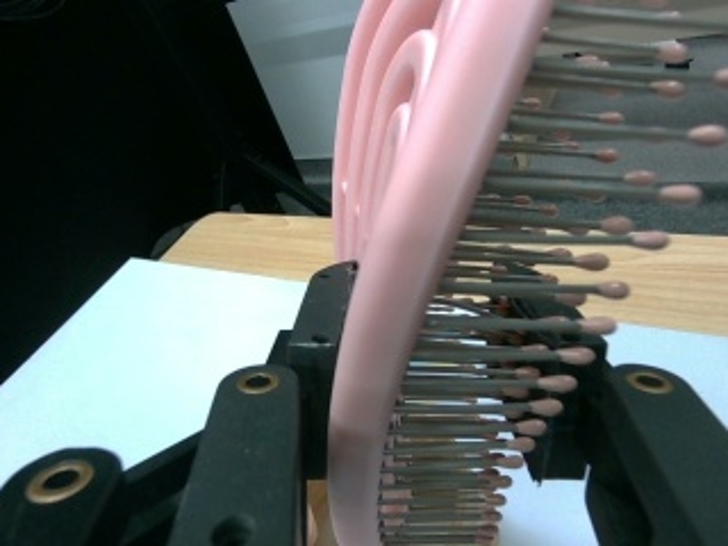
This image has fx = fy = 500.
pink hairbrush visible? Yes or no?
yes
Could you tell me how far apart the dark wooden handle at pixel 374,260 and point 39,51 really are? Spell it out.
not visible
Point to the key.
not in frame
